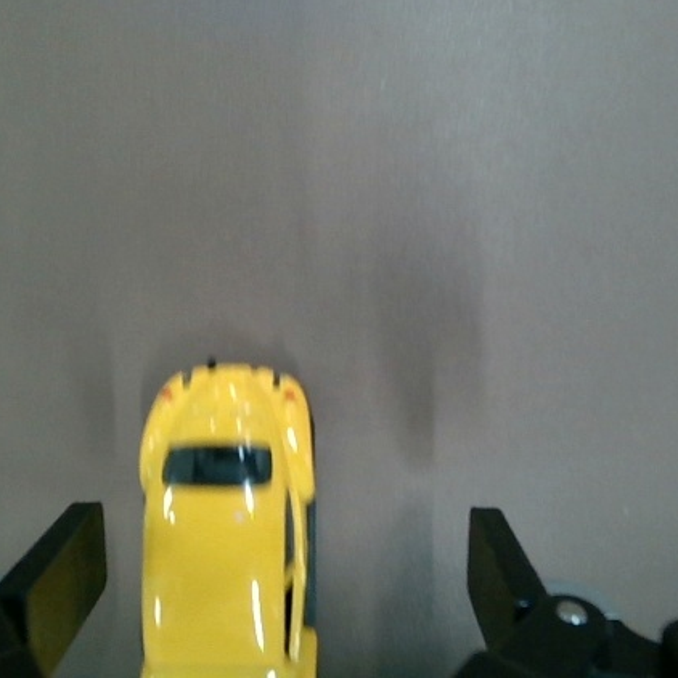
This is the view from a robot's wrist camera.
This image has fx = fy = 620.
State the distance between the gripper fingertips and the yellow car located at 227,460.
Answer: about 0.029 metres
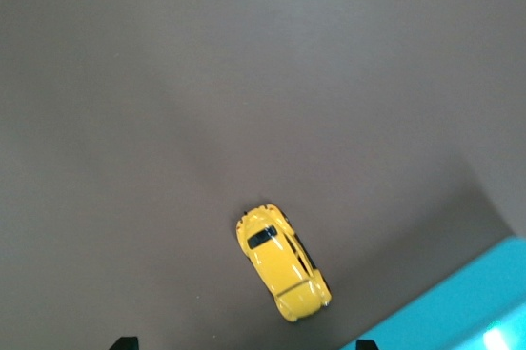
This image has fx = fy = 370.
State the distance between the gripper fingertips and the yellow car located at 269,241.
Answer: about 0.141 metres
